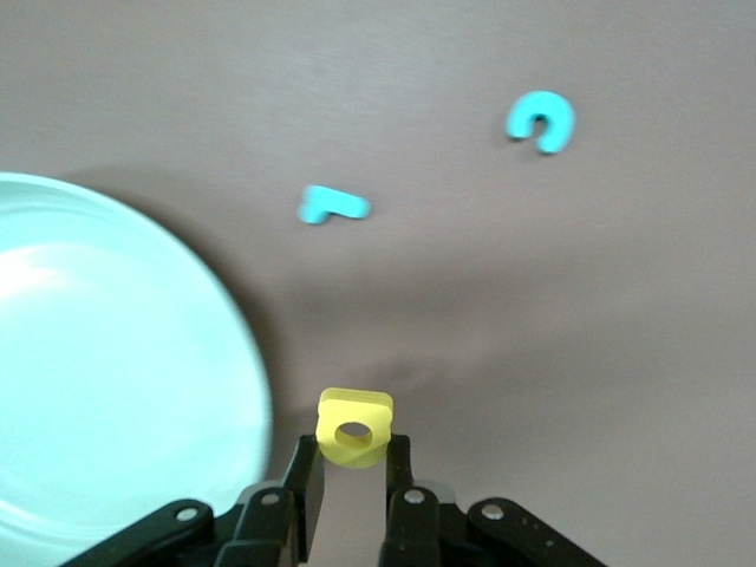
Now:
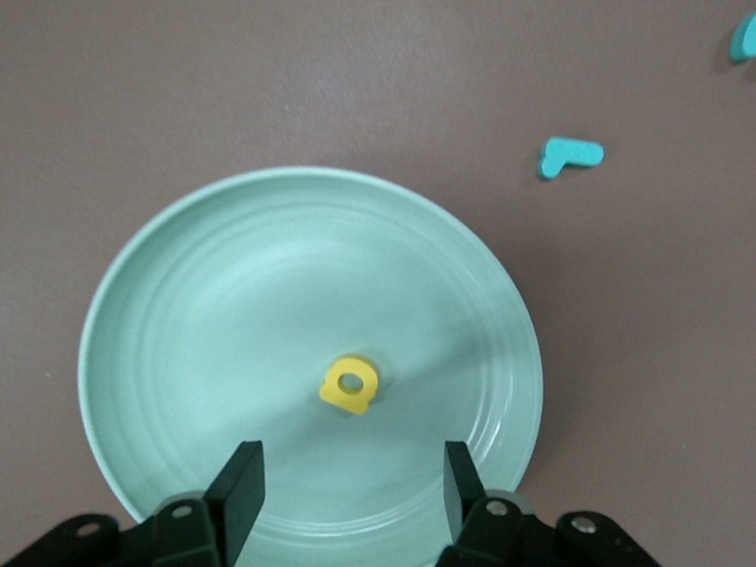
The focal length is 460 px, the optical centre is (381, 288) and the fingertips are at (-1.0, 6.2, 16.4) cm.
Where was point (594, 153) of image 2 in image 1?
[356, 206]
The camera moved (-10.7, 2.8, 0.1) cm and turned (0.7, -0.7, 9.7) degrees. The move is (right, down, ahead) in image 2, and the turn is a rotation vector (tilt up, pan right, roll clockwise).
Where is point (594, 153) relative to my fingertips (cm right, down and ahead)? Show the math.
Same point in image 1: (356, 206)
Lens distortion: small
Corrected for the turn = (356, 206) rotated by (-0.7, 0.7, -9.7) degrees = (349, 217)
Disparity in x = 349 - 594 = -245 px
Pixels from centre = 349 - 381 = -32 px
Depth = (focal length × move right - pixels from centre × move ahead) / disparity = (460 × (-10.7) - (-32) × 0.1) / (-245) = (-4922 - (-3.2)) / (-245) = -4918.8 / (-245) = 20.1 cm
Right of the camera = (x - centre x) × depth / focal length = (594 - 381) × 20.1 / 460 = 9.3 cm
Down from the camera = (y - centre y) × depth / focal length = (153 - 288) × 20.1 / 460 = -5.9 cm
Offset = (right, down, depth) - fingertips = (9.3, -5.9, 20.1) - (-1.0, 6.2, 16.4) = (10.3, -12.1, 3.7) cm
Between the fingers? no
